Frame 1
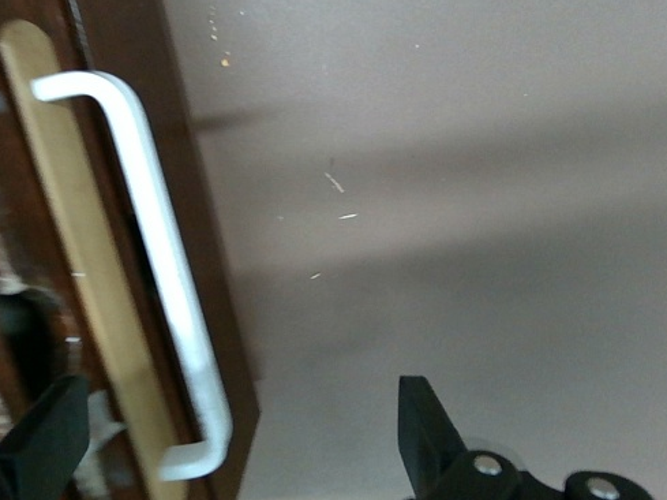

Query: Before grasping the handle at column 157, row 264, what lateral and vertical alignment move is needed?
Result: Centering the claw on the handle at column 157, row 264 means moving it 1.3 inches to the left and 1.3 inches up.
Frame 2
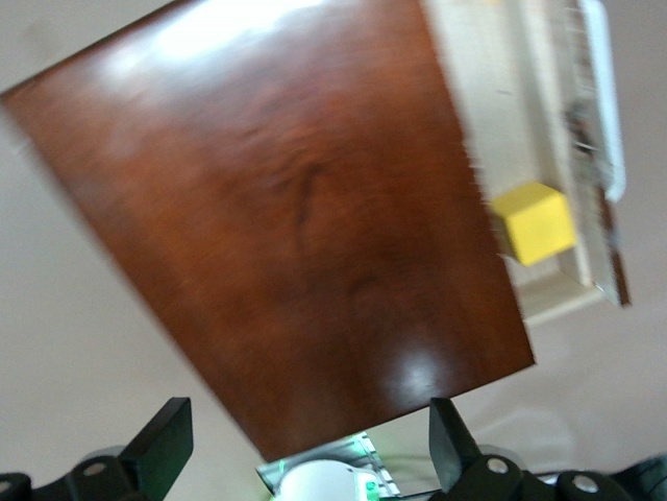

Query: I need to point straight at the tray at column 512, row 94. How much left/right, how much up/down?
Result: Depth aside, aligning with the tray at column 512, row 94 needs a move of 6.1 inches to the right and 7.1 inches up.
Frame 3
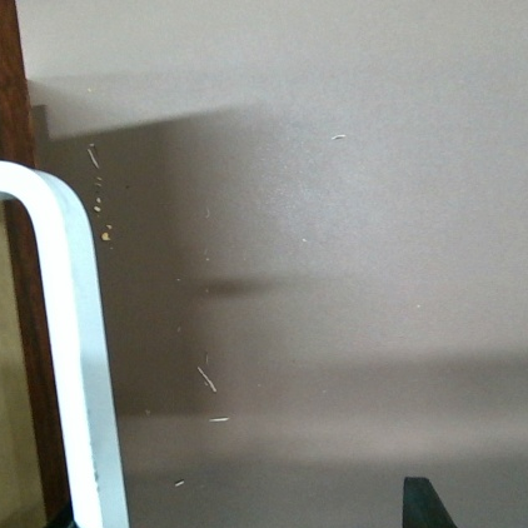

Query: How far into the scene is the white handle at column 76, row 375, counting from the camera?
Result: The white handle at column 76, row 375 is at a depth of 4.4 inches.
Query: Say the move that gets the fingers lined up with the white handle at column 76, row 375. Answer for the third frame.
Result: Lining the jaws up with the white handle at column 76, row 375 requires a translation of 1.6 inches to the left and 2.0 inches up.
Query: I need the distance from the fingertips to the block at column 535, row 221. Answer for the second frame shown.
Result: The distance from the fingertips to the block at column 535, row 221 is 10.5 inches.
